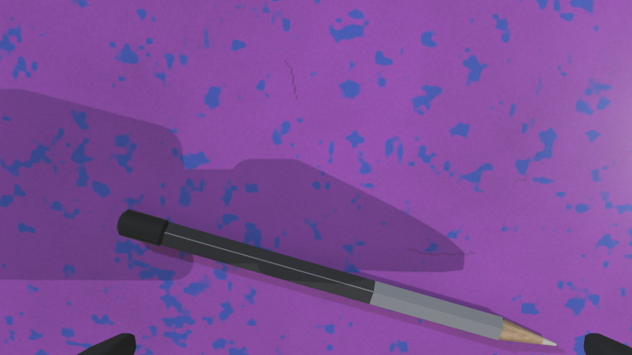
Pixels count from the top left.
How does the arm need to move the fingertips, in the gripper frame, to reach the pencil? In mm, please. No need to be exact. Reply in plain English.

10 millimetres left, 4 millimetres up and 23 millimetres forward, relative to the hand.

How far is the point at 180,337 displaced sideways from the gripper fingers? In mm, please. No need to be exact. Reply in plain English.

For the point at 180,337: 52 millimetres left.

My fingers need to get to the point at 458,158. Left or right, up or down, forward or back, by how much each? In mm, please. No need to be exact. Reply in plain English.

Move the gripper 26 millimetres right, 36 millimetres up and 29 millimetres forward.

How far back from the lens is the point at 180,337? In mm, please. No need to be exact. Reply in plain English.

161 millimetres, roughly.

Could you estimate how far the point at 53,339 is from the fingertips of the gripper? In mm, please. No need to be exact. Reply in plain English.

Around 98 millimetres to the point at 53,339.

